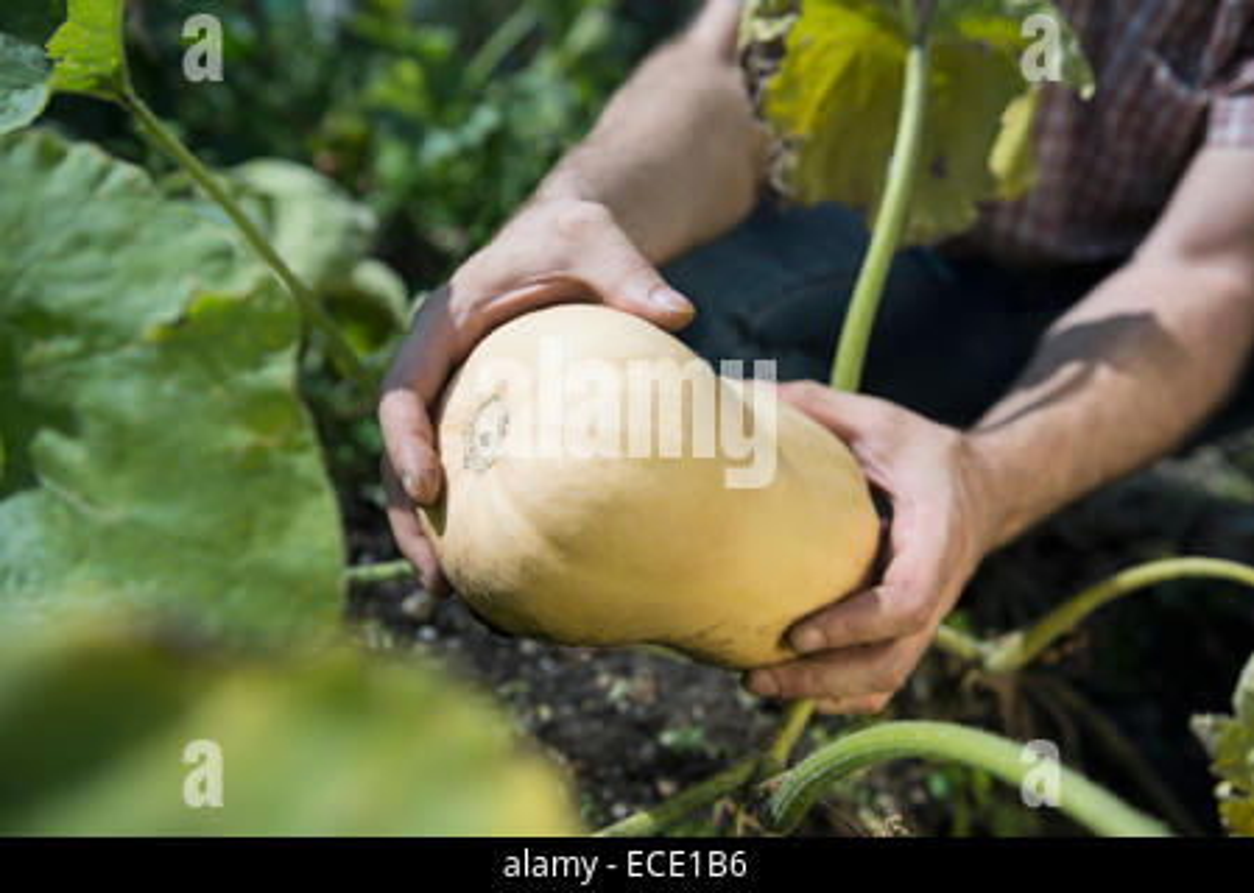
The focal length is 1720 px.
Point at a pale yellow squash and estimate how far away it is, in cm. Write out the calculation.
Position in the image: (640, 512)
Endpoints: (439, 422), (864, 573)
Size in pixels = √((864 − 439)² + (573 − 422)²) = 451 px
Real size ≈ 18.0 cm
Distance = focal length × real size / size in pixels = 1720 × 18.0 / 451 = 68.6 cm
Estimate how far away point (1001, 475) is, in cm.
84.2
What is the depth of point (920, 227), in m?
0.900
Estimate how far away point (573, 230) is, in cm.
75.9
